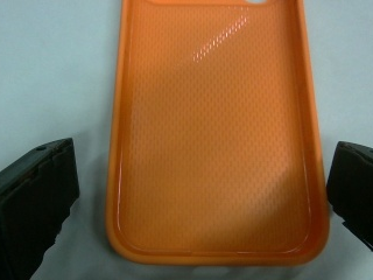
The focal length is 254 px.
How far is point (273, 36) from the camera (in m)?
0.110
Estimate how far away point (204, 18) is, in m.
0.112
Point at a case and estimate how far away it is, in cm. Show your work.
Location: (217, 134)
Edges: (112, 133), (318, 133)
Apparent size = 318 − 112 = 206 px
Real size ≈ 7.7 cm
Distance = focal length × real size ÷ apparent size = 254 × 7.7 ÷ 206 = 9.5 cm
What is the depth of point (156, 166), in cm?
9.5
